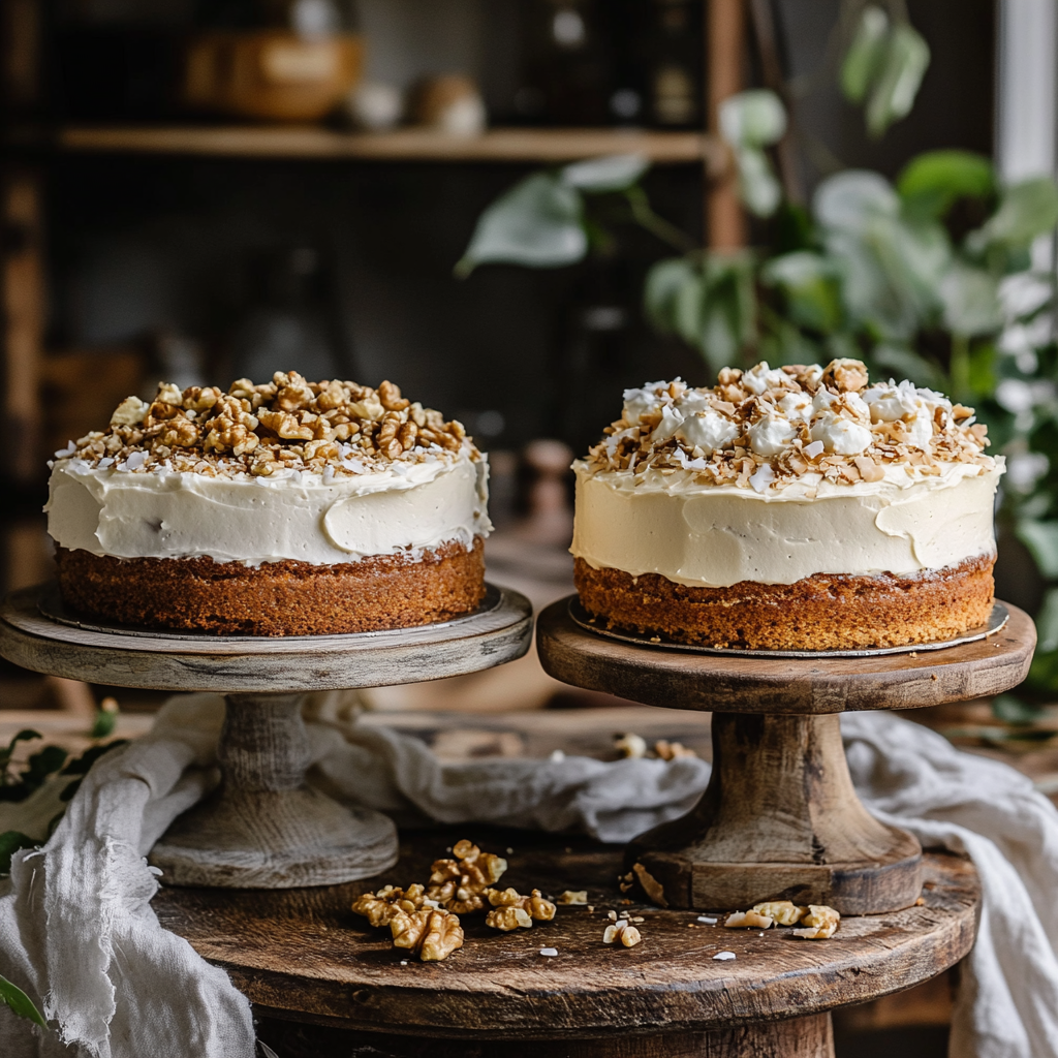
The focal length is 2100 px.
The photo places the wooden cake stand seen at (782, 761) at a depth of 106.2cm.
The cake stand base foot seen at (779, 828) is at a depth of 105.7cm.
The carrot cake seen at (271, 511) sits 103.6cm from the camera.
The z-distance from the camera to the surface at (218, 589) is 104.3cm.
